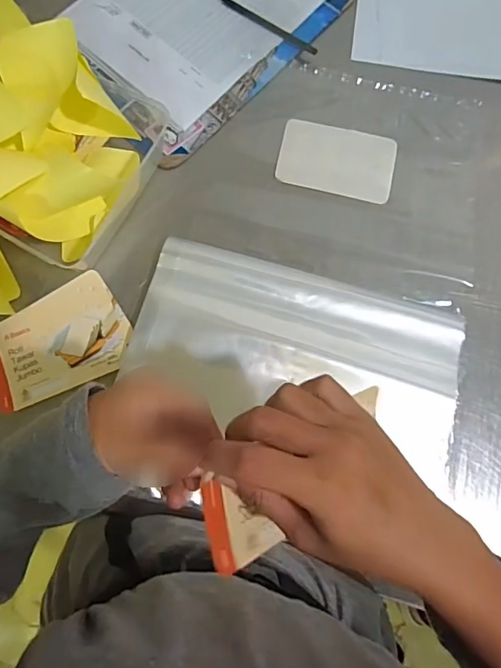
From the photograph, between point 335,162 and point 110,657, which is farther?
point 335,162

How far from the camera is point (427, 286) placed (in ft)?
1.769

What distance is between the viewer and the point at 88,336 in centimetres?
48.7

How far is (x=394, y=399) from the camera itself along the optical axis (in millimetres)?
486

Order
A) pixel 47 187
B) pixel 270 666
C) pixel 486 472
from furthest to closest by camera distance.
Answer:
pixel 486 472
pixel 47 187
pixel 270 666

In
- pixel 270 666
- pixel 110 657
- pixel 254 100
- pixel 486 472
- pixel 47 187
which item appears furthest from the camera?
pixel 254 100

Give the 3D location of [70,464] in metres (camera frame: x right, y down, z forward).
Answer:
(-0.099, 0.071, 0.264)

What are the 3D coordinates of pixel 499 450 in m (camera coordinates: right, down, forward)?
(0.242, 0.112, 0.509)

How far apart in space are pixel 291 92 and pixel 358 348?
0.312 meters

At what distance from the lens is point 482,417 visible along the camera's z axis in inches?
20.24

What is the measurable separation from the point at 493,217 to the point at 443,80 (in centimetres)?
18.4

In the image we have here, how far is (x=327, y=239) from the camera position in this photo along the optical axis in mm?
535

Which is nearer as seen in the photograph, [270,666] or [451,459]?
[270,666]

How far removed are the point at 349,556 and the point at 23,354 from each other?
371 mm

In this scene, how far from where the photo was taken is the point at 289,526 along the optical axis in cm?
25.5

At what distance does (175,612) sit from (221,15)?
0.609 meters

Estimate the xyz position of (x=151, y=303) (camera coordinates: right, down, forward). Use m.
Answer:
(-0.101, -0.031, 0.480)

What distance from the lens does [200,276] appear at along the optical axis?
491mm

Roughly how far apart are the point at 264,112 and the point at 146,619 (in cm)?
50.8

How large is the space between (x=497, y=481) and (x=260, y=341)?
0.863 feet

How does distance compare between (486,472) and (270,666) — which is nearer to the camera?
(270,666)

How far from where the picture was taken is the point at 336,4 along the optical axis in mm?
583

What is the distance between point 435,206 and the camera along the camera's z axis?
54.8 cm
